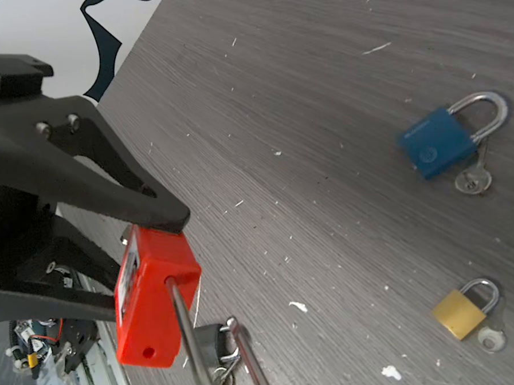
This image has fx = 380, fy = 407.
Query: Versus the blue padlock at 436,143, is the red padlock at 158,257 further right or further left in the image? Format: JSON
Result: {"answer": "left"}
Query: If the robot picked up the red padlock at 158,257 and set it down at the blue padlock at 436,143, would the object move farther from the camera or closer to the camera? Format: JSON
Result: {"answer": "farther"}
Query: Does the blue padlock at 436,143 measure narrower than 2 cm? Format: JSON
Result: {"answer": false}
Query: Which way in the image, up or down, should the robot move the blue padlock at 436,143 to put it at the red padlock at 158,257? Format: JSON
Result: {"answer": "down"}
